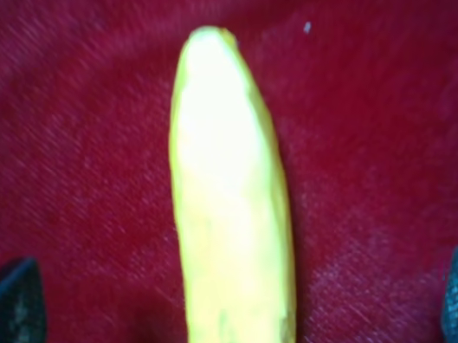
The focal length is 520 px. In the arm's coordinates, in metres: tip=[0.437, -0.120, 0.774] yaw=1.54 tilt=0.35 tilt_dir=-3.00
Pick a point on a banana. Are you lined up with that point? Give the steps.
Banana: pixel (229, 198)
Where the gripper would land: (244, 267)
Gap right in the picture ≈ -0.004 m
Gap up in the picture ≈ 0.019 m
Picture right, in the arm's axes = (cos(yaw), sin(yaw)) = (cos(1.54), sin(1.54)) = (0.031, 1.000)
Picture up, in the arm's axes = (-sin(yaw), cos(yaw)) = (-1.000, 0.031)
Move = gap right * picture right + gap up * picture up = -0.004 * (0.031, 1.000) + 0.019 * (-1.000, 0.031) = (-0.019, -0.003) m
New position = tip + move = (0.437, -0.120) + (-0.019, -0.003) = (0.418, -0.123) m
Length of the move = sqrt((-0.019)^2 + (-0.003)^2) = 0.019 m
Lined up (within 0.02 m)? 0.019 < 0.02, so yes
